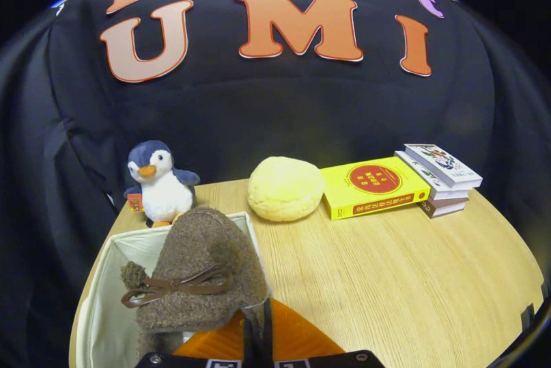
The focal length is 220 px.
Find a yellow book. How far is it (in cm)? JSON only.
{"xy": [373, 187], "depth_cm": 47.3}
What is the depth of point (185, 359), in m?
0.064
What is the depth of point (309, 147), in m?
0.677
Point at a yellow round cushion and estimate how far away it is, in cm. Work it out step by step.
Position in the image: (285, 188)
Edges: (247, 189), (324, 189)
Apparent size = 324 - 247 = 77 px
True size ≈ 15.9 cm
Distance = focal length · true size / apparent size = 220 · 15.9 / 77 = 45.4 cm
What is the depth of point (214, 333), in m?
0.095
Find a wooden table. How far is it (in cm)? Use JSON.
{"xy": [397, 283], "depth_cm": 32.0}
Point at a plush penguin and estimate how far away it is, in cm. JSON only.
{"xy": [160, 184], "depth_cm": 44.2}
